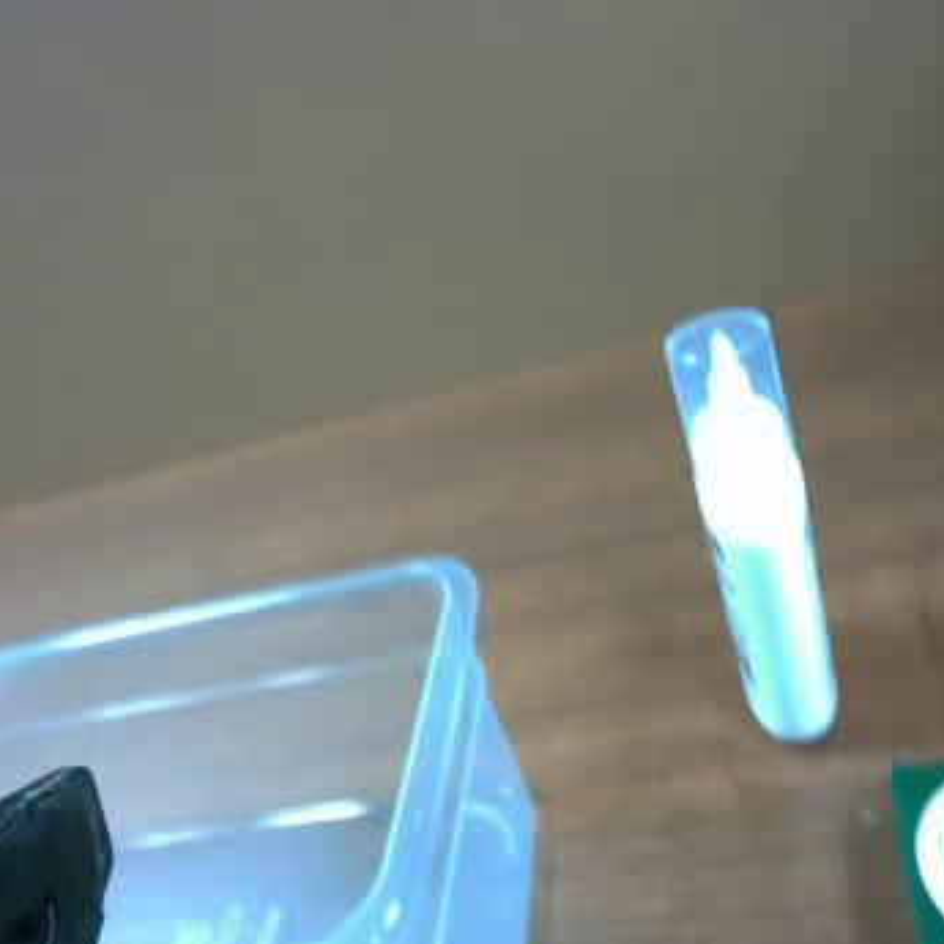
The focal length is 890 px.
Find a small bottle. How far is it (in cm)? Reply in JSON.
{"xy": [748, 477], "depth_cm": 24.7}
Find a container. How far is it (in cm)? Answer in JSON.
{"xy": [274, 715], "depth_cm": 31.1}
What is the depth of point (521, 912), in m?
0.275
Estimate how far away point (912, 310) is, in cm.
52.7
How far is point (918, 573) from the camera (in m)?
0.346
